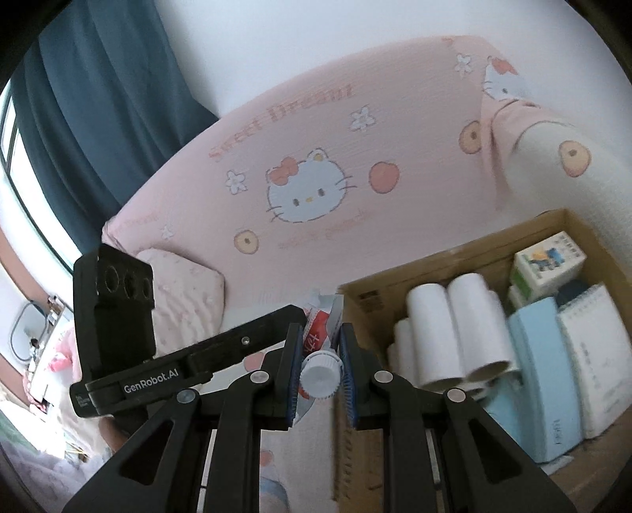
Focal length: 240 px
Question: Checking: how far is the paper rolls at (450, 330) from my camera right now in centimetres? Digits only.
Answer: 18.3

Question: Can you tell me whether point (307, 430) or point (428, 292) is closer to the camera?
Answer: point (428, 292)

Question: Depth check: is point (383, 241) in front of point (227, 295) from the camera's point of view? Yes or no?
Answer: yes

Question: What's the camera's distance to point (452, 92) in centimetres? Digits only.
Answer: 29.9

Question: Distance of point (193, 226) from camera < 120 centimetres? Yes or no?
Answer: yes

Question: How far does point (272, 304) lie from the point of view of this shot in centimetres? Digits only.
Answer: 53.0

